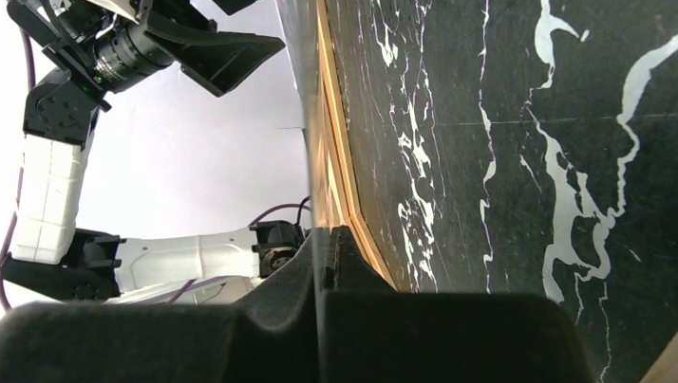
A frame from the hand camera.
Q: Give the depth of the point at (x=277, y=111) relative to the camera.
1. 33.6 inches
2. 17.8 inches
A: 1
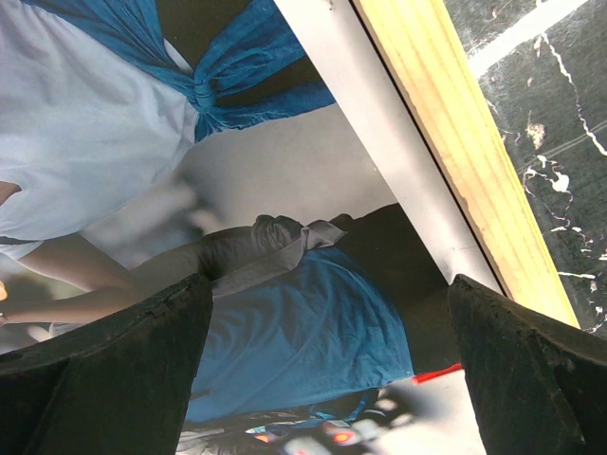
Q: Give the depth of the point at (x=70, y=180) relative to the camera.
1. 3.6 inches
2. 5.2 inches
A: 2
